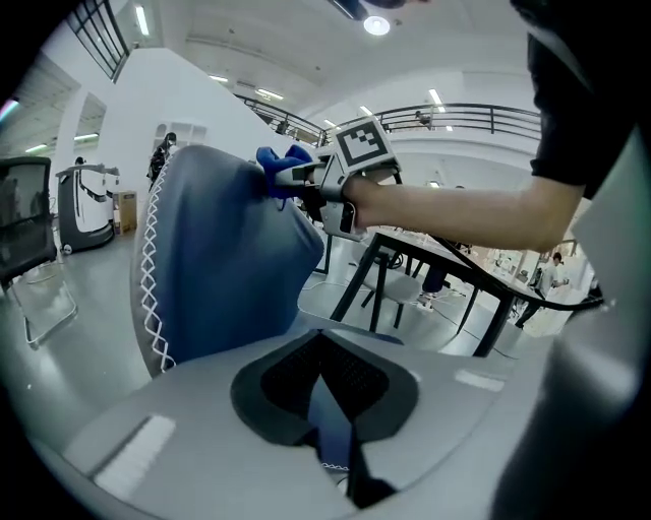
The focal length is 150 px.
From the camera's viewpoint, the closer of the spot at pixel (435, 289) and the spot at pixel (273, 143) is the spot at pixel (435, 289).
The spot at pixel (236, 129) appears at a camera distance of 2.13 metres.
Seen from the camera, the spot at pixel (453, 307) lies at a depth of 1.67 metres.
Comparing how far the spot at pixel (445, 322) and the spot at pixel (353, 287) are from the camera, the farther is the spot at pixel (445, 322).
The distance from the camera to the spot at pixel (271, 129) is 2.58 metres.
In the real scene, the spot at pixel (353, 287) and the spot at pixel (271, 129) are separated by 3.65 metres, point to point.
